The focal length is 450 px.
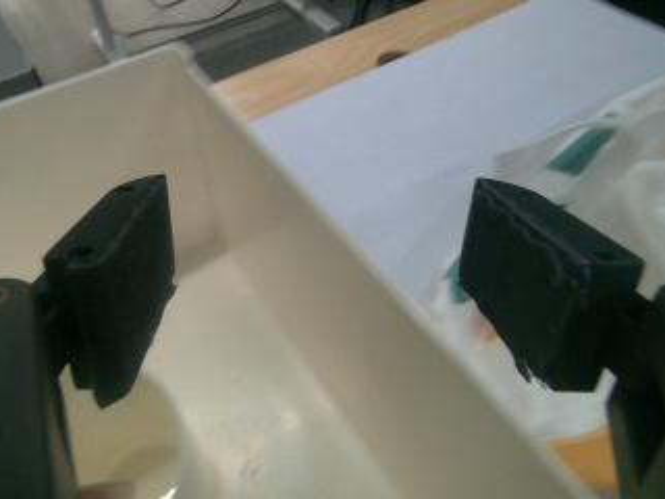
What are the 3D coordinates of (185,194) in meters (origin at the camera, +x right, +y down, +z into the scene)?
(-0.093, -0.035, 0.277)

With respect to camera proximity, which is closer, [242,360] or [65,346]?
[65,346]

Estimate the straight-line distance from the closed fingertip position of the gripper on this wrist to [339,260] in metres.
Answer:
0.063

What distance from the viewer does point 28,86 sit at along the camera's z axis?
1.397 metres

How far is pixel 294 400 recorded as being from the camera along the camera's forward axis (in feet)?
0.856

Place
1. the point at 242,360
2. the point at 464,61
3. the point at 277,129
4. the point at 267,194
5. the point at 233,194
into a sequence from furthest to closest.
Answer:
1. the point at 464,61
2. the point at 277,129
3. the point at 242,360
4. the point at 233,194
5. the point at 267,194

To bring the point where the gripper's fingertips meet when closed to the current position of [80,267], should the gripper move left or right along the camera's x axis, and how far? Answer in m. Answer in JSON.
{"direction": "left", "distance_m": 0.036}

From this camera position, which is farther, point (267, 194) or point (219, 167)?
point (219, 167)

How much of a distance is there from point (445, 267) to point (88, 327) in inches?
10.51

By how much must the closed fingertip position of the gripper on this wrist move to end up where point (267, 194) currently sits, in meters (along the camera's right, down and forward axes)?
(-0.024, -0.020, 0.093)

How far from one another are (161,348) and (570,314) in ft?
0.812

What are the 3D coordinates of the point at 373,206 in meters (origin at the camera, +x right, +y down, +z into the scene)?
(0.030, -0.033, 0.355)

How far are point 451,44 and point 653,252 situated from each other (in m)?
0.337

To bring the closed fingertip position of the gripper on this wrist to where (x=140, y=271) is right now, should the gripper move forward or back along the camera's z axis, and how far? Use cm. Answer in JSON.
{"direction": "back", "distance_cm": 2.2}

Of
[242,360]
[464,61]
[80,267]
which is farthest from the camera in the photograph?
[464,61]

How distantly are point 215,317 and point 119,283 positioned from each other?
0.717 ft

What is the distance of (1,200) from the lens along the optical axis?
8.21 inches

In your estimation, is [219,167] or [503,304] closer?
[503,304]

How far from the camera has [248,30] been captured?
1702 millimetres

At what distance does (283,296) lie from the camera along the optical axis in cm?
25.4

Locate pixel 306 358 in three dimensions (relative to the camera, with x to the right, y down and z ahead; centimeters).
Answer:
(-1.6, 6.5, 27.0)

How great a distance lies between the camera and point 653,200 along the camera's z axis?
0.819ft

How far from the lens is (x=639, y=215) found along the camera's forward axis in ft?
0.821

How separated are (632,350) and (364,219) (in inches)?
10.81

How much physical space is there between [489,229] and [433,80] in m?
0.396

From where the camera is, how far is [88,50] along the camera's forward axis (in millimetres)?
1554

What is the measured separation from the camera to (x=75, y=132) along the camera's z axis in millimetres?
209
